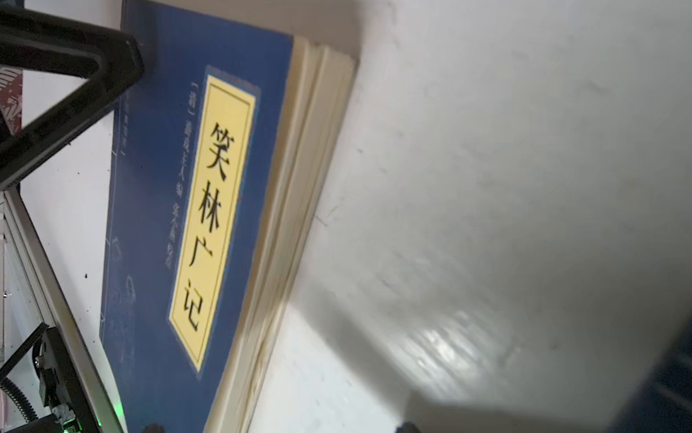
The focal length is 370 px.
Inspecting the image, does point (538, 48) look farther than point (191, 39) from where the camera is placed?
No

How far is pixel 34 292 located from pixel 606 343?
1.501 feet

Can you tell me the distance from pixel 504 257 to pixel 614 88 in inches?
1.30

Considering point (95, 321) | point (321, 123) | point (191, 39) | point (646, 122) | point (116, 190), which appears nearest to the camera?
point (646, 122)

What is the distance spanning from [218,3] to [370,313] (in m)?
0.113

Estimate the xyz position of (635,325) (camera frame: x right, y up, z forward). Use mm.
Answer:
(49, -18, 75)

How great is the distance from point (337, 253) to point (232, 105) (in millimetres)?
51

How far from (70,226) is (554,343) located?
308 millimetres

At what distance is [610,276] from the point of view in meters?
0.076

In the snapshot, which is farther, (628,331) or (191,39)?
(191,39)

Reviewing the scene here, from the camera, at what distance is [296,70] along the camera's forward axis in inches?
3.49

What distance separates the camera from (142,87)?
0.144m

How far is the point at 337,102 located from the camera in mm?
99

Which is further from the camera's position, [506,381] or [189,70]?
[189,70]

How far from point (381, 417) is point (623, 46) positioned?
0.094 meters

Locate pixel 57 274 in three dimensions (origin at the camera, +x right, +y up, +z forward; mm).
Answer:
(-254, -48, 288)

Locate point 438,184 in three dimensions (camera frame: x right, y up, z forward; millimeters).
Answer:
(20, 7, 91)

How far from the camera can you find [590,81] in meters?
0.074

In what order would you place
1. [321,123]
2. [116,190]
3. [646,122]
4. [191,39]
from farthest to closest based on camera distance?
[116,190] > [191,39] > [321,123] > [646,122]

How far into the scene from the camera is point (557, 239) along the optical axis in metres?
0.080

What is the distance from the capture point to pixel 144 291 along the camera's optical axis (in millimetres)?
156

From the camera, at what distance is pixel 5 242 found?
0.415m

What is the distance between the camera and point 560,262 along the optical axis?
0.264 ft
